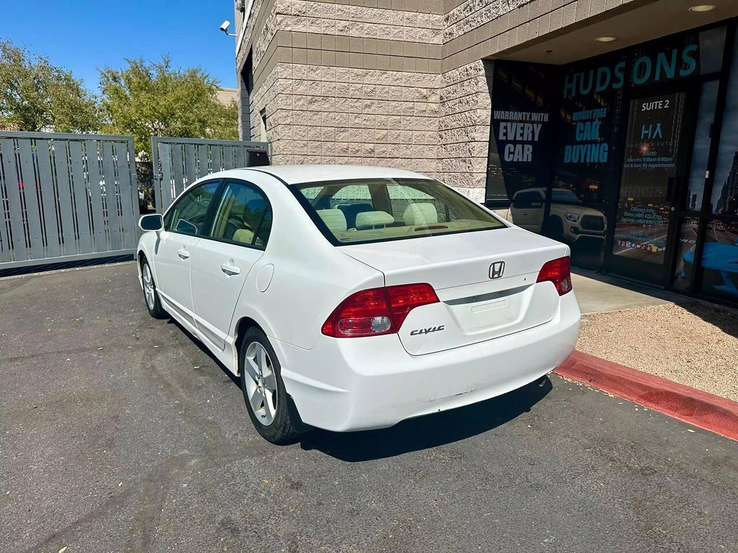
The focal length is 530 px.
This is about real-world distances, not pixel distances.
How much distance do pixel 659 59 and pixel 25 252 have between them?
31.9 ft

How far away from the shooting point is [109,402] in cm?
393

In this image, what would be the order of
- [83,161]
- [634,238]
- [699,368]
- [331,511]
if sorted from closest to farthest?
1. [331,511]
2. [699,368]
3. [634,238]
4. [83,161]

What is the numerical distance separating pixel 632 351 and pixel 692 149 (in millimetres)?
3169

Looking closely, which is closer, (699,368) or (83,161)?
(699,368)

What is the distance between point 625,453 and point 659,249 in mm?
4527

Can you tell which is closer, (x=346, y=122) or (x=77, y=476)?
(x=77, y=476)

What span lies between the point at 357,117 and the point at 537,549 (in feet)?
26.5

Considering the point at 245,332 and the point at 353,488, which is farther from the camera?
the point at 245,332

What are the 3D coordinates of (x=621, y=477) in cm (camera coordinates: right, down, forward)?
(142, 114, 297)

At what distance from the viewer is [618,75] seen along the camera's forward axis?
7.34m

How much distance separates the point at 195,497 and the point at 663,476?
8.52ft

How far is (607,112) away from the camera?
24.8 ft

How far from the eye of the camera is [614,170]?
746 cm

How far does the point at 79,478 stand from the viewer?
9.71 feet

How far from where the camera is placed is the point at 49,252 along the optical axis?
8703 mm

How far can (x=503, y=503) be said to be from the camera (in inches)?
108

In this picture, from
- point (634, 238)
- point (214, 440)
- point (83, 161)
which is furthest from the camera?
point (83, 161)

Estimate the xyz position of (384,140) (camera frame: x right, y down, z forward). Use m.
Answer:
(0.28, -2.45, 9.50)

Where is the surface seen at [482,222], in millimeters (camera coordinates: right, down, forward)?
(791, -376, 3672)

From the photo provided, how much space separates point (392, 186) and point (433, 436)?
176 centimetres

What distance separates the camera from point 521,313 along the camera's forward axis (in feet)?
9.96

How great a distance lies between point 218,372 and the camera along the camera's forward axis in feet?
14.6
